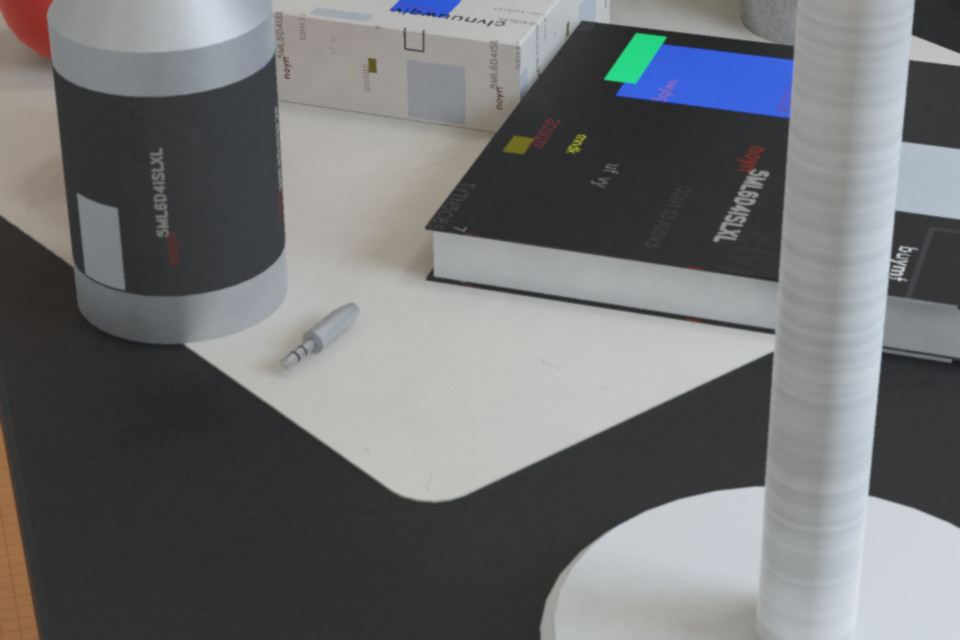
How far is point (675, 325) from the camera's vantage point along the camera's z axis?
0.64m

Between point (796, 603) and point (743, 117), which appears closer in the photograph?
point (796, 603)

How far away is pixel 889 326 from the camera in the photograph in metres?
0.62

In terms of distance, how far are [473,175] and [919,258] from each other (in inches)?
5.31

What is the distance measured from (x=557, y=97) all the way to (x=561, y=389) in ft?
0.49

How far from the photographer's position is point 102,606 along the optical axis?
53.0cm

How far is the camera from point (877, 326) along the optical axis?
453mm

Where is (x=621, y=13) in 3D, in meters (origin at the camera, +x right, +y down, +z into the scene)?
(0.052, -0.112, 0.838)

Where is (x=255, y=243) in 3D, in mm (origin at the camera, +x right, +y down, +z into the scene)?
(-62, -21, 630)

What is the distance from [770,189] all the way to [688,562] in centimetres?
18.4

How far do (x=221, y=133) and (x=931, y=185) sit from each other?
21.3 centimetres

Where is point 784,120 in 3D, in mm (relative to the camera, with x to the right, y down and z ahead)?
(95, -62, 715)

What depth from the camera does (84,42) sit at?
594 millimetres

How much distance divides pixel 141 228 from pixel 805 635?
0.737ft

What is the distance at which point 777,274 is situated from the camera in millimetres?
628

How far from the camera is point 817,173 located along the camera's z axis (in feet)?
1.43

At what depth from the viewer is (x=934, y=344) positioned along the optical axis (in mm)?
622

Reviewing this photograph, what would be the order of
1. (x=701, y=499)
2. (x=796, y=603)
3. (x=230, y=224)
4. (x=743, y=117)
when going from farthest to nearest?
(x=743, y=117) > (x=230, y=224) > (x=701, y=499) > (x=796, y=603)

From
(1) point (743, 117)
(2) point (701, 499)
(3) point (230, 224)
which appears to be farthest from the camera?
(1) point (743, 117)

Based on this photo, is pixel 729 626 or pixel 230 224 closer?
pixel 729 626

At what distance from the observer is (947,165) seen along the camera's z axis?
2.252 feet

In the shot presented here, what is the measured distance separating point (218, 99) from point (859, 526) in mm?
218

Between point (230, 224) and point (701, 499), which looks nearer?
point (701, 499)
